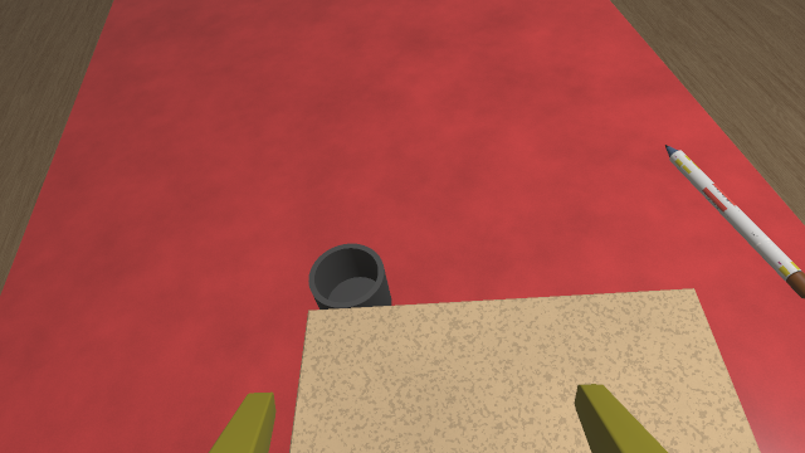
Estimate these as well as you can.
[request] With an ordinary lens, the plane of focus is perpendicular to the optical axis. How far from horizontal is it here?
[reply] 39°
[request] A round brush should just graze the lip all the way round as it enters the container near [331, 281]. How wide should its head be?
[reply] 3.6 cm
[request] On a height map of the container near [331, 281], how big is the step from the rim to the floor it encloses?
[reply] 3.0 cm
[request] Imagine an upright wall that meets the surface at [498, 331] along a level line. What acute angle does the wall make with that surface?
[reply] 90°
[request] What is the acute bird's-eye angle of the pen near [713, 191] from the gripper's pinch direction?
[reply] 75°
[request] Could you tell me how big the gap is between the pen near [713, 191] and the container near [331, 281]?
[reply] 21.0 cm
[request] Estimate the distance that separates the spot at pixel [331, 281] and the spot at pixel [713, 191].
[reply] 24.6 cm
